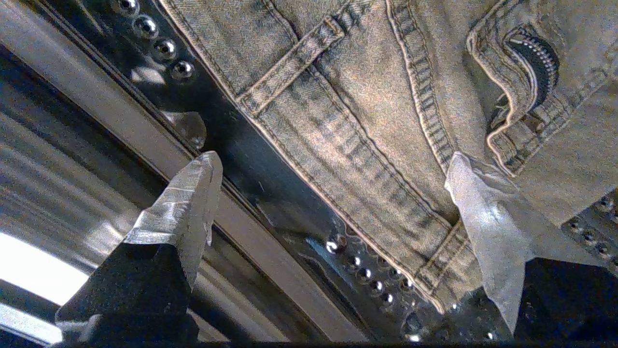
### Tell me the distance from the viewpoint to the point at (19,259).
about 18.4 centimeters

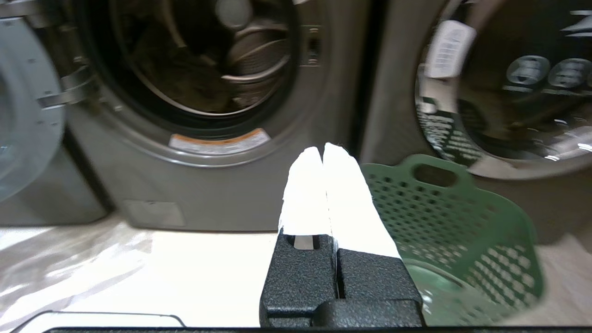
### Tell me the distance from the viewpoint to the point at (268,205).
about 84.4 centimeters

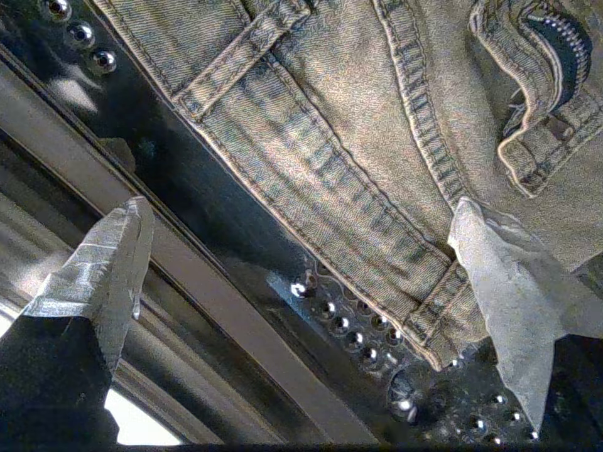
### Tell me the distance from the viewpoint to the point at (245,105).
about 22.7 centimeters

